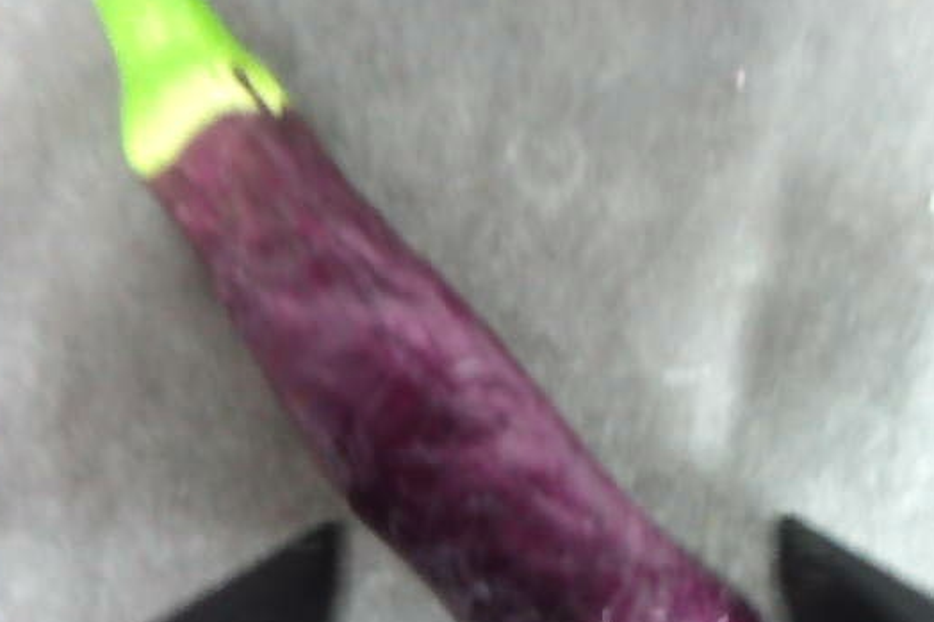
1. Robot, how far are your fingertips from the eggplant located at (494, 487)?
0.023 metres.
